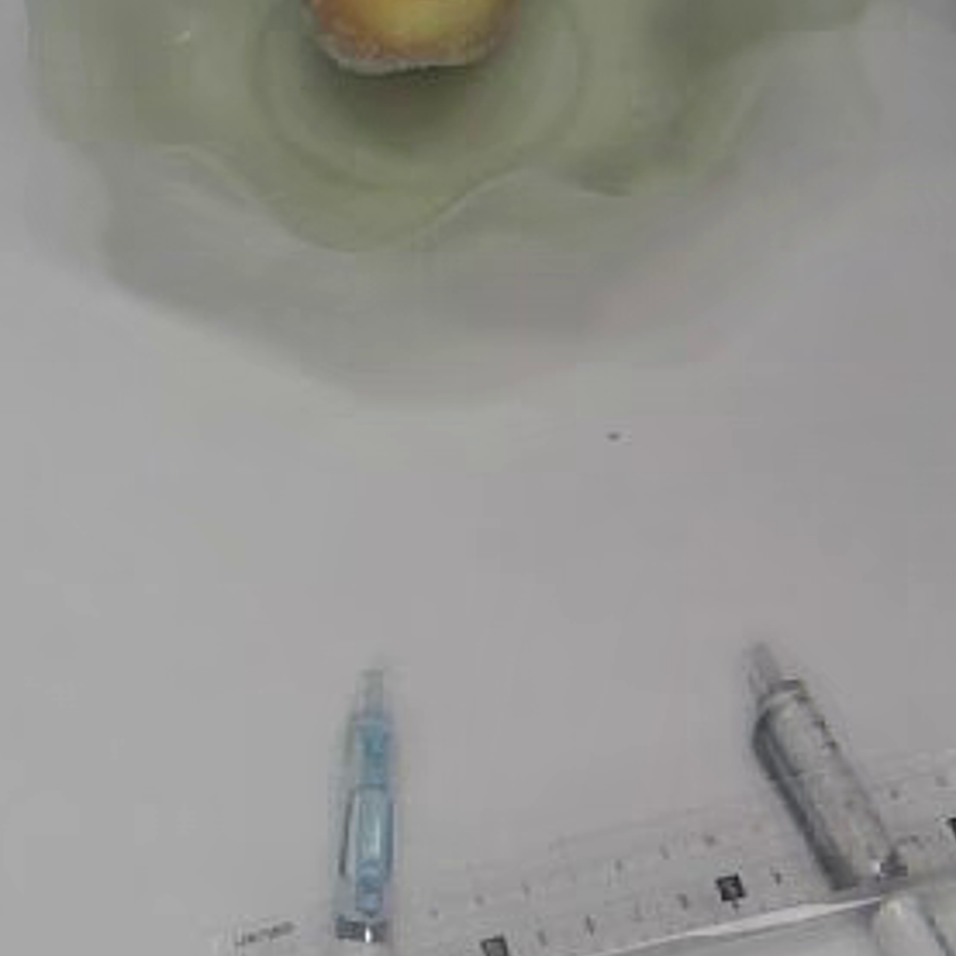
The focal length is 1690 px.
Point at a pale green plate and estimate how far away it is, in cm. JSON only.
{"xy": [170, 39], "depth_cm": 46.9}
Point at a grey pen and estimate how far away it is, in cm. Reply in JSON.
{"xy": [792, 740], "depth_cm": 36.4}
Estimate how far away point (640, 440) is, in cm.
41.3
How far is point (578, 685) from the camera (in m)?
0.384
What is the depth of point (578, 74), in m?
0.464
